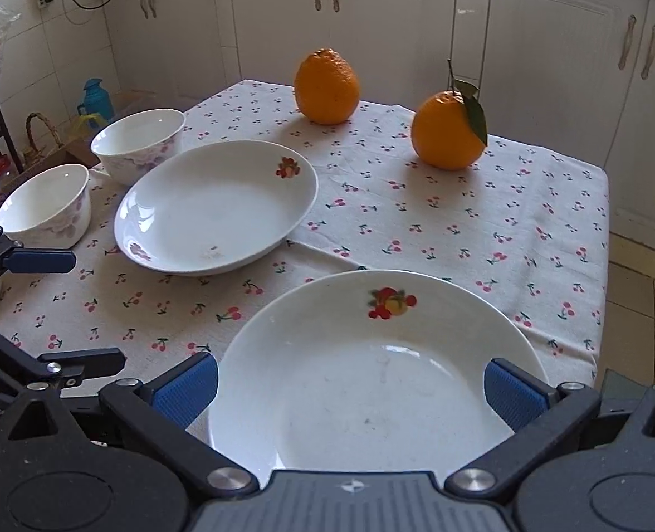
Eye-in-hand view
Pixel 211,371 lies at roughly 12.7cm from the camera.
From the lens, pixel 160,284 is about 32.1cm away.
Along the camera's viewing axis, pixel 34,365 is 17.0cm out.
By my estimate, pixel 210,298 is 30.7cm from the camera.
Looking through the camera, pixel 66,81 is about 149.4cm away.
In this photo, of pixel 336,13 and pixel 53,84, the more distant one is pixel 53,84.
